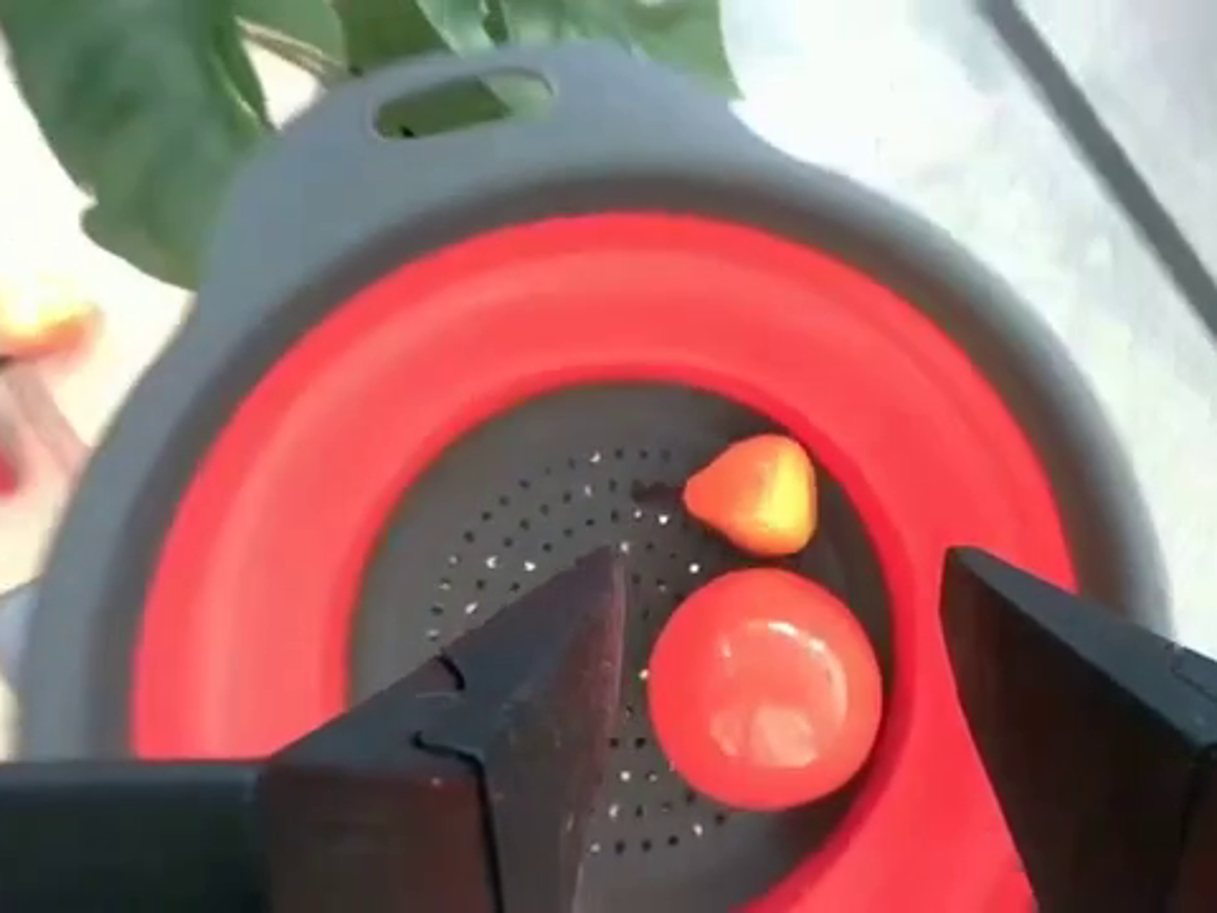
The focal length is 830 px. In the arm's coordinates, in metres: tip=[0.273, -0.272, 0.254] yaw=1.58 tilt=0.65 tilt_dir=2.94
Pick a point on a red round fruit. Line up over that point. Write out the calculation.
Red round fruit: at (766, 686)
Going straight down, the gripper lands at: (714, 629)
Gap right in the picture ≈ 0.011 m
Gap up in the picture ≈ -0.012 m
Picture right, in the arm's axes = (cos(yaw), sin(yaw)) = (cos(1.58), sin(1.58)) = (-0.009, 1.000)
Picture up, in the arm's axes = (-sin(yaw), cos(yaw)) = (-1.000, -0.009)
Move = gap right · picture right + gap up · picture up = 0.011 · (-0.009, 1.000) + (-0.012) · (-1.000, -0.009) = (0.012, 0.011) m
Goal = tip + move = (0.273, -0.272) + (0.012, 0.011) = (0.285, -0.261) m
Distance to move = √(0.012² + 0.011²) = 0.016 m
Lined up before moving (within 0.02 m)? 0.016 < 0.02, so yes
